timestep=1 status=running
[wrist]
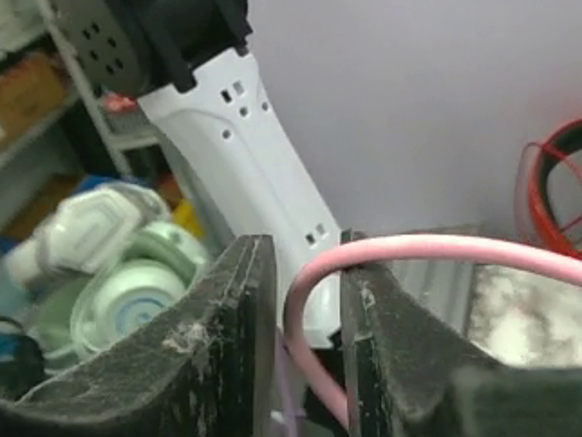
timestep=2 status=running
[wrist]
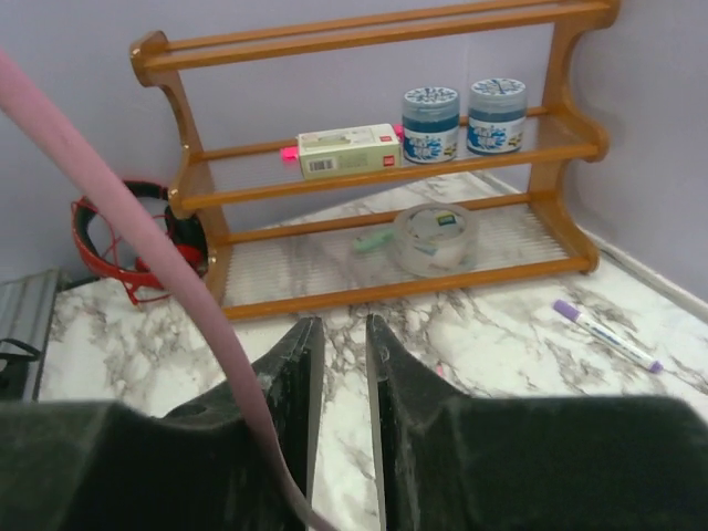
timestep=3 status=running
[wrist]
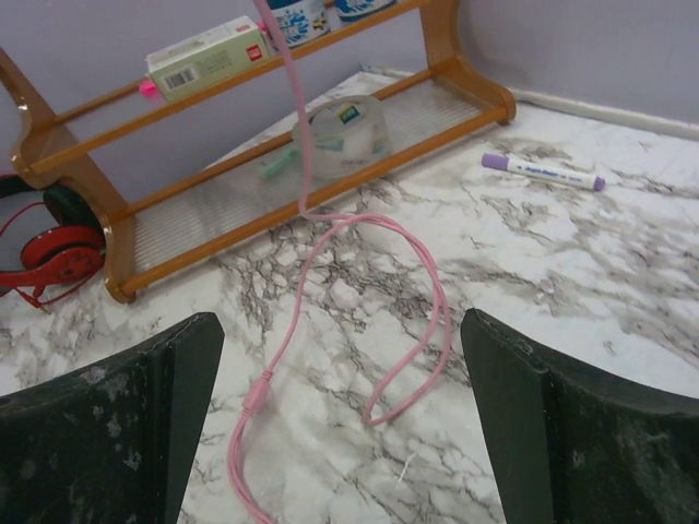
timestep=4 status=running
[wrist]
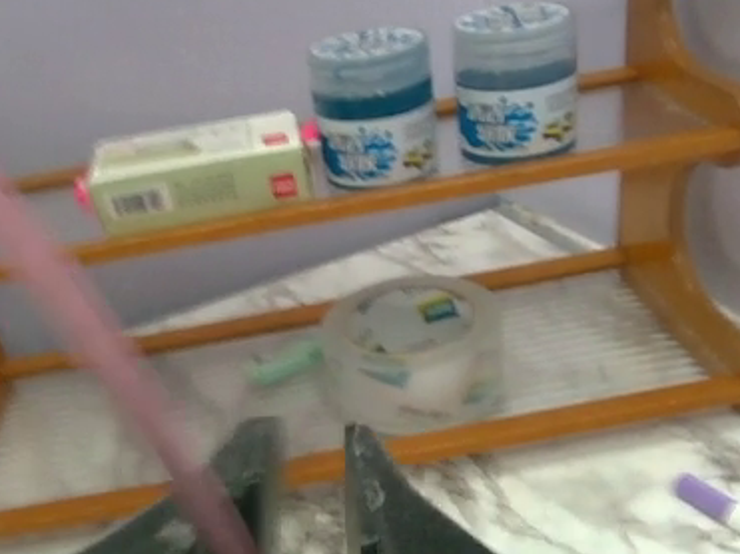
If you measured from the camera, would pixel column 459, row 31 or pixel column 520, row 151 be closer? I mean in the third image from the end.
pixel column 459, row 31
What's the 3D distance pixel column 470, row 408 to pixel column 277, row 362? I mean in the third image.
about 16.0cm
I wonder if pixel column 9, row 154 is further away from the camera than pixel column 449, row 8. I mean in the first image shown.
yes
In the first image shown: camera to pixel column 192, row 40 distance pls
about 41.0cm
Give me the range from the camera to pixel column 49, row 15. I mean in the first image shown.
about 243.1cm
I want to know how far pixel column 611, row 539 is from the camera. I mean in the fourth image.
about 39.0cm
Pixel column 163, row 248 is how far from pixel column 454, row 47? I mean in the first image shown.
about 37.6cm
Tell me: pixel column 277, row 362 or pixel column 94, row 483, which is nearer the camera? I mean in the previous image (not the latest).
pixel column 94, row 483
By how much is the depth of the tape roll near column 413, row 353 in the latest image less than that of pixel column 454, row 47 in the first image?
21.2cm
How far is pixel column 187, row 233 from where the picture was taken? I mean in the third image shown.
about 53.4cm
